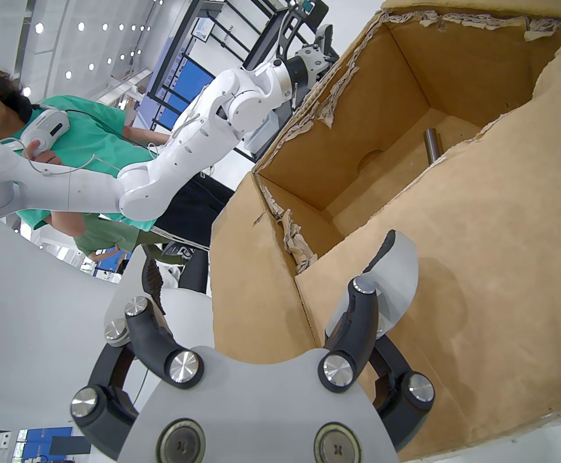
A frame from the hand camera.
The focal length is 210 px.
How far does the camera sit from the box at 394,110?
Answer: 27.3 centimetres
How far does the camera sit from the spot at 267,227?
Answer: 21.9 centimetres
How far does the camera sit from the metal rod at 431,144?
Answer: 24.6 centimetres
How far does the camera sit from the spot at 435,232?
Answer: 10.6 centimetres
